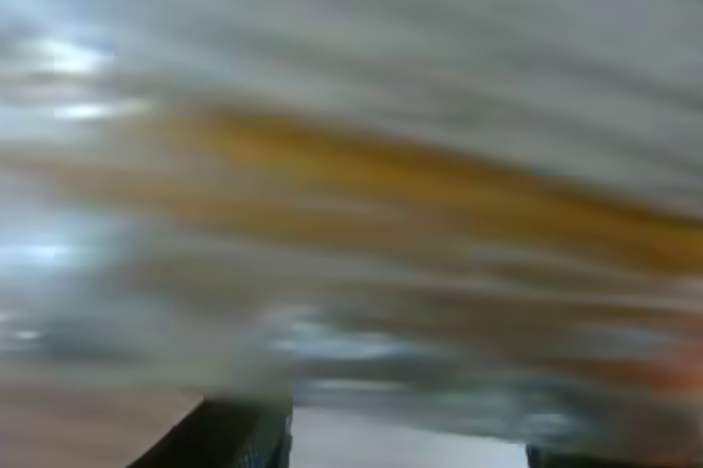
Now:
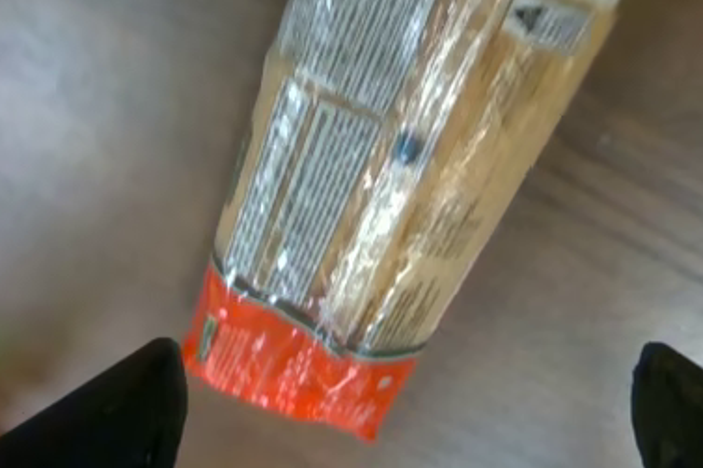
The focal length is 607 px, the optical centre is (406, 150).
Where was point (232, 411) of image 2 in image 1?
out of view
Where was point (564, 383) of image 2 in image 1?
out of view
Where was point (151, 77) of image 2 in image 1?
out of view
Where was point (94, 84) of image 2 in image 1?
out of view
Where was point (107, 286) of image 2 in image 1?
out of view
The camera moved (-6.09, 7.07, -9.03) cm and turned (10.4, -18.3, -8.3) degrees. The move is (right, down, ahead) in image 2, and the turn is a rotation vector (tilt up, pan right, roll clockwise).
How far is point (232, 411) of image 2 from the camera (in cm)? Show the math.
Same point in image 1: out of view, so can't triangulate
Depth ~ 28.7 cm
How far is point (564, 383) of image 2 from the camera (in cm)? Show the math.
Same point in image 1: out of view, so can't triangulate
Depth ~ 23.0 cm
